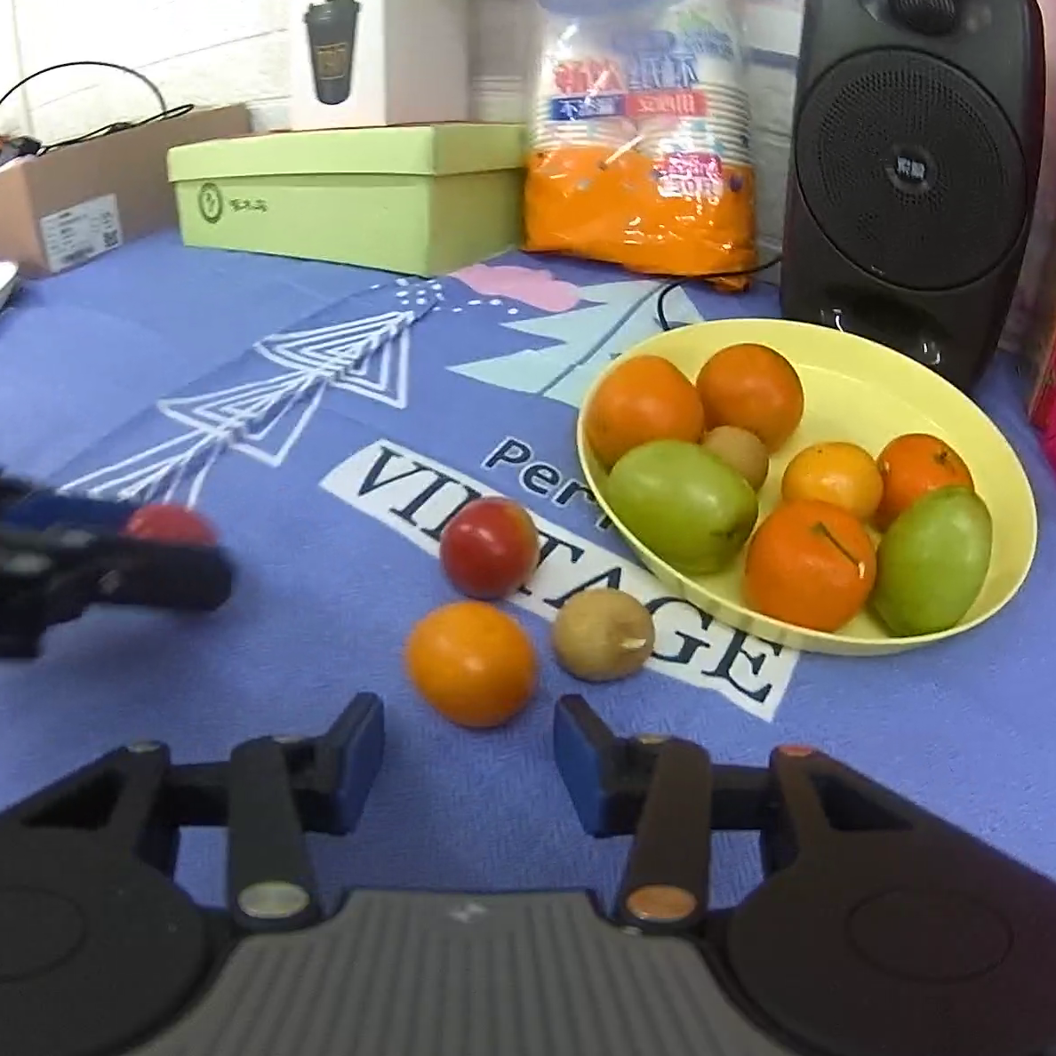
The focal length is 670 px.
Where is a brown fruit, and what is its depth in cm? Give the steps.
Pixel: (604, 635)
Endpoints: (550, 635), (654, 635)
Size in pixels = 654 − 550 = 104 px
Actual size ≈ 2.8 cm
Distance from the camera = focal length × actual size ÷ size in pixels = 670 × 2.8 ÷ 104 = 18.0 cm
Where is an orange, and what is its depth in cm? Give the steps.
Pixel: (470, 664)
Endpoints: (432, 611), (514, 717)
Size in pixels = √((514 − 432)² + (717 − 611)²) = 134 px
Actual size ≈ 3.4 cm
Distance from the camera = focal length × actual size ÷ size in pixels = 670 × 3.4 ÷ 134 = 17.0 cm
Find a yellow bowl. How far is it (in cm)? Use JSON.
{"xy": [933, 405], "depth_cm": 24.0}
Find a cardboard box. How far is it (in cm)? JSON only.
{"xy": [68, 211], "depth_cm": 48.2}
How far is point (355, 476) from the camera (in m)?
0.244
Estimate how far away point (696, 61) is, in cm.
29.0
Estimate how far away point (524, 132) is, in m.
0.373
